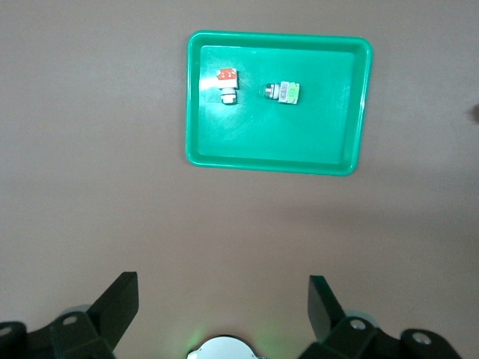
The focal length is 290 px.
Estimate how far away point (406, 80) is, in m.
0.548
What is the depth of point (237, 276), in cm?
65.6
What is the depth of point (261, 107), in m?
0.574
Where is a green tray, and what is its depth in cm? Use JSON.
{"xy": [311, 136], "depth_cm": 58.0}
